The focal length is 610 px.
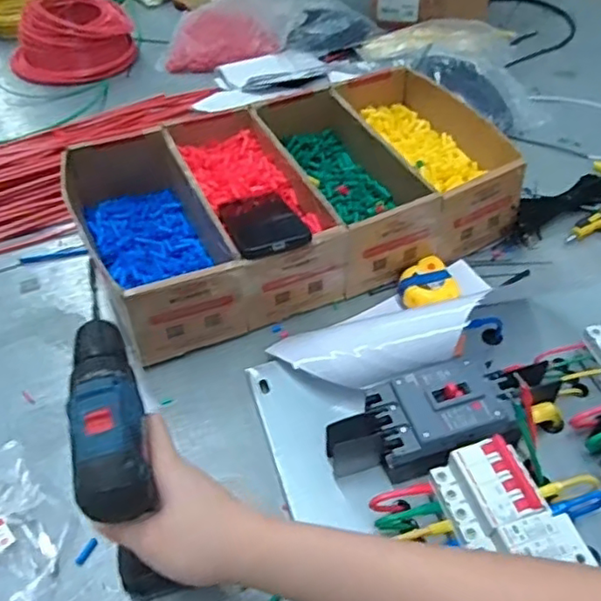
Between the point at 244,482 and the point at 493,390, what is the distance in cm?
25.3

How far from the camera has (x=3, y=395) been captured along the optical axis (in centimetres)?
68.1

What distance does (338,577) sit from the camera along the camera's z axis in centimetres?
36.6

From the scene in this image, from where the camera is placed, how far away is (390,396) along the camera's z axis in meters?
0.562

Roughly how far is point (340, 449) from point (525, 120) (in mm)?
755

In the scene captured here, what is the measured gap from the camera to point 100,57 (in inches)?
48.66

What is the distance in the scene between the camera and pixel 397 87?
3.121 ft

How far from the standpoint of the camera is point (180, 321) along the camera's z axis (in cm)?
66.0

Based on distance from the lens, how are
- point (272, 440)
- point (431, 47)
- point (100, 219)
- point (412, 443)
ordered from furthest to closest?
point (431, 47)
point (100, 219)
point (272, 440)
point (412, 443)

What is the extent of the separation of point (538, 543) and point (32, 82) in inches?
46.73

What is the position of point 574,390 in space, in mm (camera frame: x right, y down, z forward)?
(284, 93, 628)

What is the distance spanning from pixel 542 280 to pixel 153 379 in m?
0.484

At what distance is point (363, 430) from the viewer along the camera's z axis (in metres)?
0.579

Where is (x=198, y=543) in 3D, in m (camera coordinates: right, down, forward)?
(-0.065, 0.156, 0.382)

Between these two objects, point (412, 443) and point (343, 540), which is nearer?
point (343, 540)

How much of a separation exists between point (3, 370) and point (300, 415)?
0.359 meters

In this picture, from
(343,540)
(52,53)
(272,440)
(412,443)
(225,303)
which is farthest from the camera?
(52,53)

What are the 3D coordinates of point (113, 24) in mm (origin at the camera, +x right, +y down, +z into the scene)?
(-373, -547, 1249)

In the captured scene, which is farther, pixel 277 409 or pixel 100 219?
pixel 100 219

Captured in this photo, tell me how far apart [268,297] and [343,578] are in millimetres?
383

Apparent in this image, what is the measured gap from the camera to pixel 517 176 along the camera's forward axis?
0.769 meters

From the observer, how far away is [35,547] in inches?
21.08
